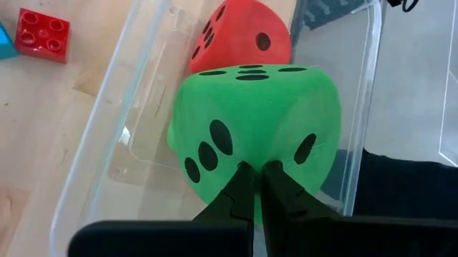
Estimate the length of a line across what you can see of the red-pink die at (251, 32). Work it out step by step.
True size ~ 9.7 cm
Endpoints: (197, 38), (288, 28)
Size in the image = sqrt((288 - 197)**2 + (38 - 28)**2) = 92 px
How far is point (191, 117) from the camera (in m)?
0.14
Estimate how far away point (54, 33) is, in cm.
18.7
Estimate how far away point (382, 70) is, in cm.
210.4
